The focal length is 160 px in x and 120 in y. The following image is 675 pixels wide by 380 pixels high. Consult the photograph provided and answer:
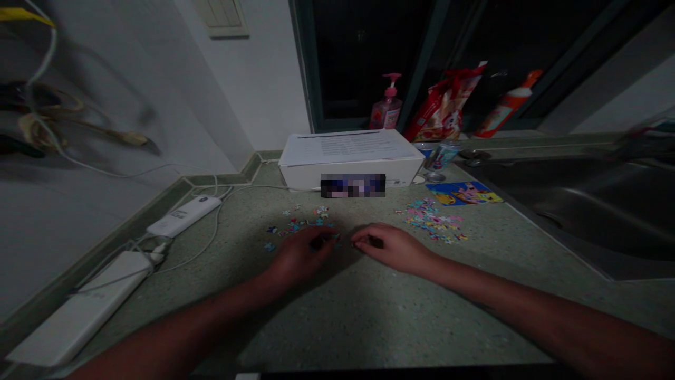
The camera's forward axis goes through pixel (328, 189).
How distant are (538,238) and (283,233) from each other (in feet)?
1.71

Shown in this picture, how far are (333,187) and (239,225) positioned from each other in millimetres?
256

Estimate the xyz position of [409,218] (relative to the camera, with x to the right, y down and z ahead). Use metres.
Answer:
(0.185, 0.089, 0.375)

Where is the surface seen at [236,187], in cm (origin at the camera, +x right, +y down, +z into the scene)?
(-28.6, -0.6, 50.8)

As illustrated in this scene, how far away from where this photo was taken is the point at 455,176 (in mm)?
493

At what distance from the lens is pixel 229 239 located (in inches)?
14.21

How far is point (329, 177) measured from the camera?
41.5 cm

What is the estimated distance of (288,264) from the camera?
0.770 ft

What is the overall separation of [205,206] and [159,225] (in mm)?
94

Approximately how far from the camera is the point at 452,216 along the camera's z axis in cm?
37.3

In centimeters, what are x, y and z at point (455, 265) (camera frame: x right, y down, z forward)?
(17.6, 14.0, 22.6)

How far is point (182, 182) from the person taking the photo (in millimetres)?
491

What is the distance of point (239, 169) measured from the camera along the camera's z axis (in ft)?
1.64

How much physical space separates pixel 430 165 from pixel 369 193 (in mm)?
265

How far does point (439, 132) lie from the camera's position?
538mm

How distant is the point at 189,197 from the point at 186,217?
13.8 cm

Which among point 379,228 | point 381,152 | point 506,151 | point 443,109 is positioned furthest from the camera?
point 506,151

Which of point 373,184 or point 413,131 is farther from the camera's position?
point 413,131

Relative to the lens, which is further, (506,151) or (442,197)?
(506,151)

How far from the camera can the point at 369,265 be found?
298 mm

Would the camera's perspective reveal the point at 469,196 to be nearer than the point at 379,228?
No

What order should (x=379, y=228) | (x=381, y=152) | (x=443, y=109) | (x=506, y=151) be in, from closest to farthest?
(x=379, y=228) → (x=381, y=152) → (x=443, y=109) → (x=506, y=151)

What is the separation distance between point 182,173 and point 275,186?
0.27 m
